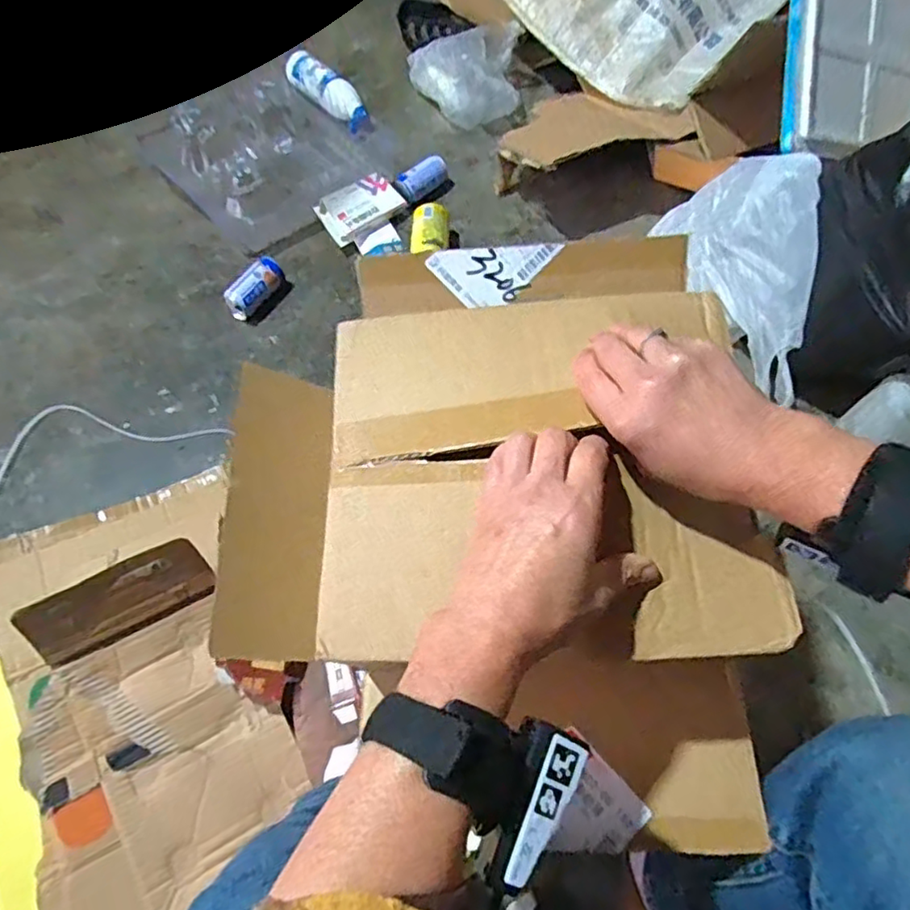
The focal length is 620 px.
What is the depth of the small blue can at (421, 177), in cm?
115.5
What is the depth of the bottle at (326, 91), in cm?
126.4
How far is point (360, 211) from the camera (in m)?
1.093
